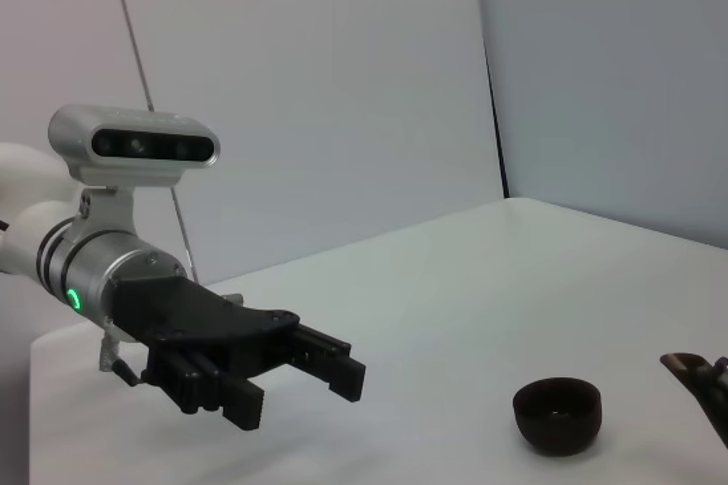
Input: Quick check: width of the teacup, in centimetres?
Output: About 4.8 centimetres
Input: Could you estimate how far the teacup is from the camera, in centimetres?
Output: About 48.5 centimetres
